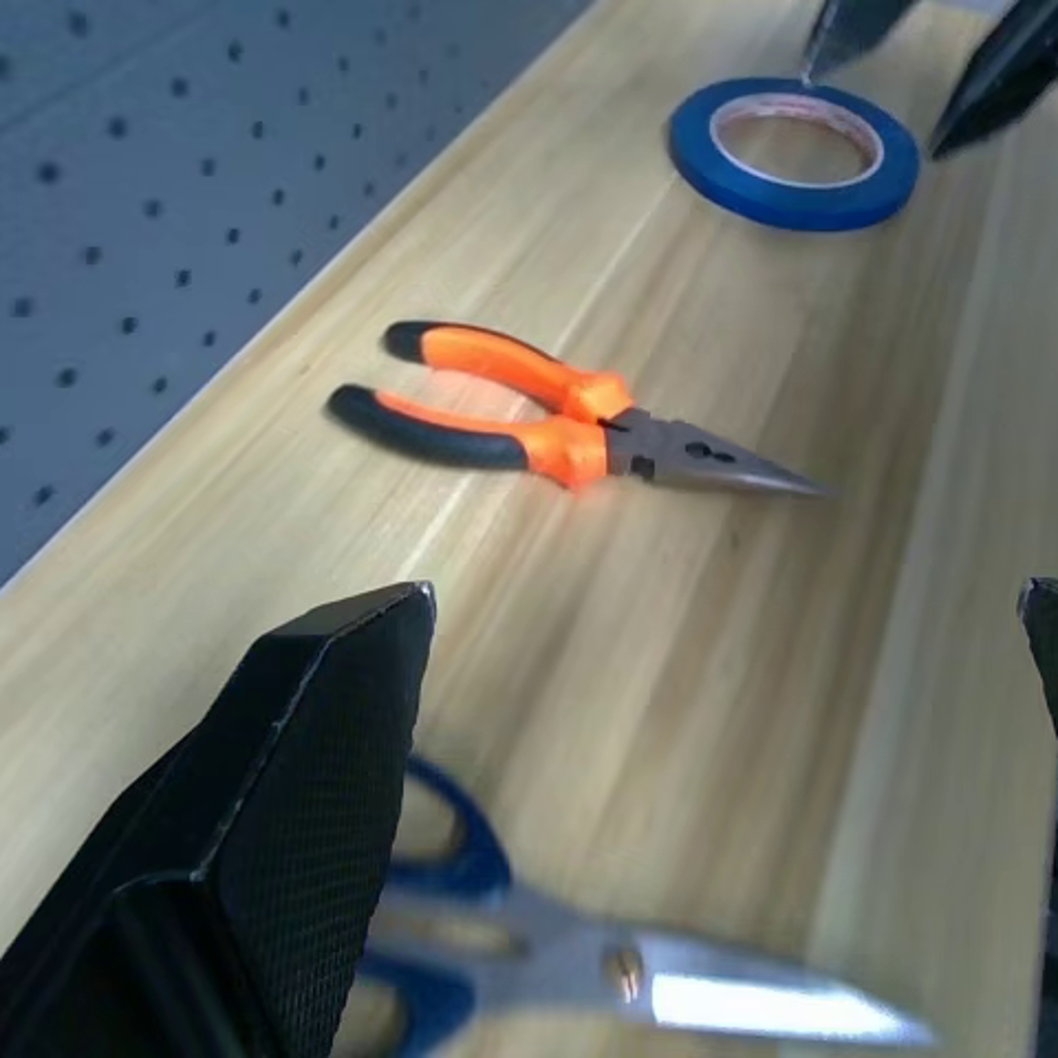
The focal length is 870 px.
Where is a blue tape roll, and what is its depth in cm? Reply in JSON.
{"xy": [873, 197], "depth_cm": 36.9}
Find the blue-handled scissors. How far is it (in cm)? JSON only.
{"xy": [565, 959], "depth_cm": 19.1}
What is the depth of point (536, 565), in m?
0.257
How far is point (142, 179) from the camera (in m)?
0.238
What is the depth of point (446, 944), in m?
0.192
